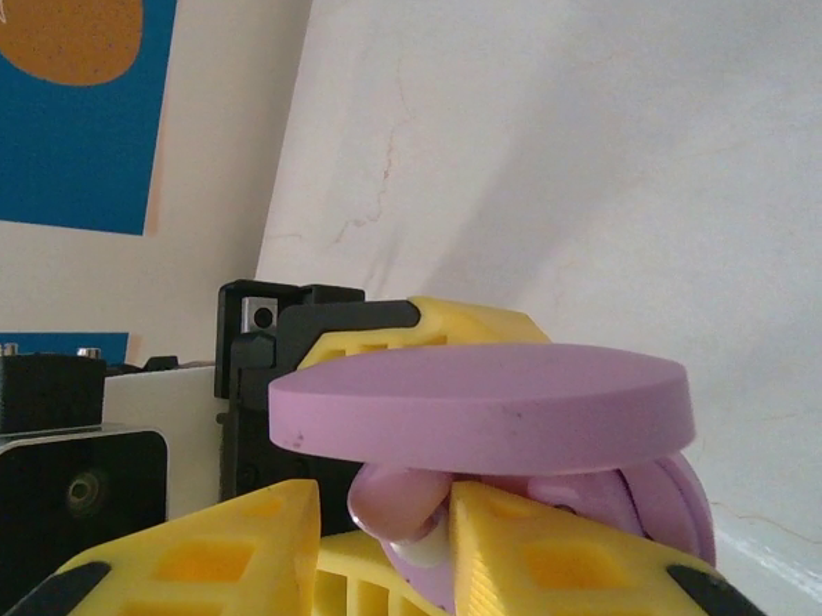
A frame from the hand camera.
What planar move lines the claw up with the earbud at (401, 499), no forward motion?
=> You point straight at the earbud at (401, 499) after moving 2 millimetres right and 9 millimetres up.
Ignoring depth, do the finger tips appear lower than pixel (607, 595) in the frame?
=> No.
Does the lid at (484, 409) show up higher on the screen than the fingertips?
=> Yes.
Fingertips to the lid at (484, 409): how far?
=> Straight-line range from the fingertips to the lid at (484, 409): 46 millimetres.
